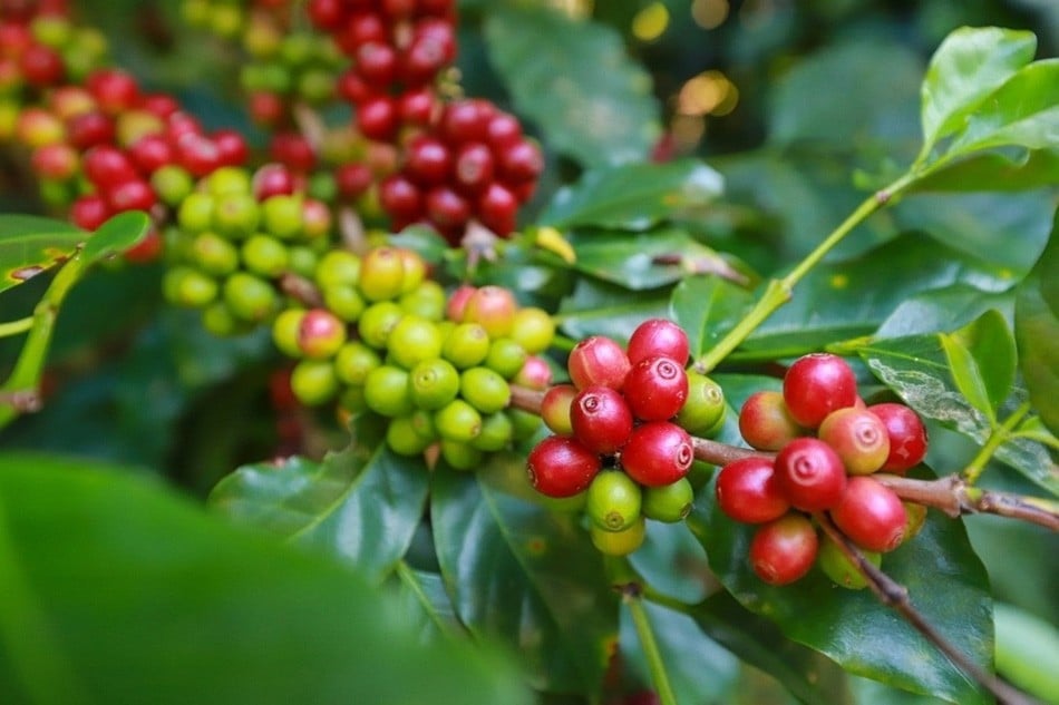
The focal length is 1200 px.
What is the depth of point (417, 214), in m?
0.337
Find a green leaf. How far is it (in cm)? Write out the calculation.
Pixel: (524, 574)
Endpoints: (448, 469), (598, 685)
Size in pixels = √((598 − 448)² + (685 − 469)²) = 263 px
Physical size ≈ 6.0 cm
Depth = focal length × physical size / size in pixels = 1200 × 6.0 / 263 = 27.4 cm
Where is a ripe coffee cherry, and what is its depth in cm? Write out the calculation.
Pixel: (818, 388)
Endpoints: (788, 409), (848, 366)
Size in pixels = √((848 − 788)² + (409 − 366)²) = 74 px
Physical size ≈ 1.4 cm
Depth = focal length × physical size / size in pixels = 1200 × 1.4 / 74 = 22.7 cm
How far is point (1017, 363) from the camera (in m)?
0.236
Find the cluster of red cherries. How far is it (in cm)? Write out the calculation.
Pixel: (821, 473)
Endpoints: (798, 578), (843, 360)
Size in pixels = √((843 − 798)² + (578 − 360)²) = 223 px
Physical size ≈ 4.1 cm
Depth = focal length × physical size / size in pixels = 1200 × 4.1 / 223 = 22.1 cm
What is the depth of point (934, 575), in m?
0.235
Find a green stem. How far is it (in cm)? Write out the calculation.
Pixel: (795, 275)
Endpoints: (699, 371), (911, 175)
Size in pixels = √((911 − 699)² + (371 − 175)²) = 289 px
Physical size ≈ 6.4 cm
Depth = focal length × physical size / size in pixels = 1200 × 6.4 / 289 = 26.6 cm
